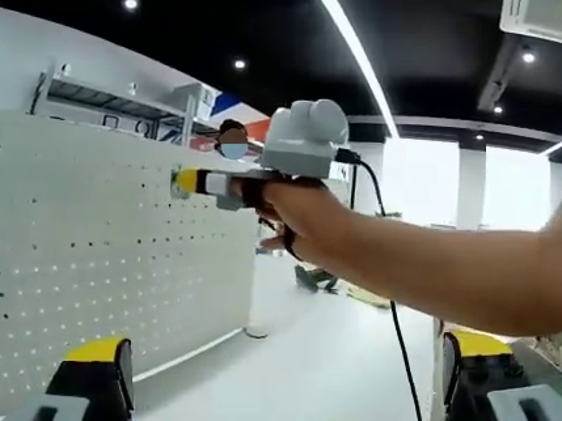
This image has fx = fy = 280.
Which is closest to the camera between the point at (520,192) and the point at (453,85)?
point at (453,85)
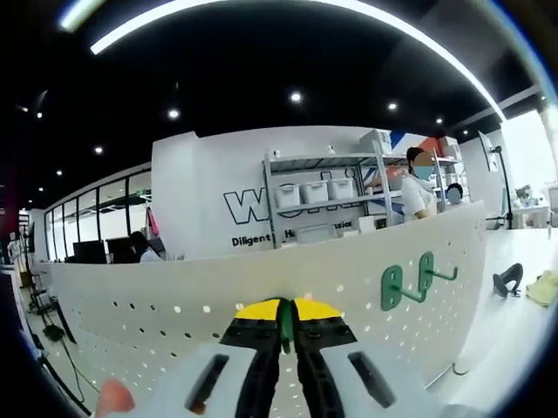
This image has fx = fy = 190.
Which is closest to the camera between the point at (364,144) and the point at (300,192)?
point at (300,192)
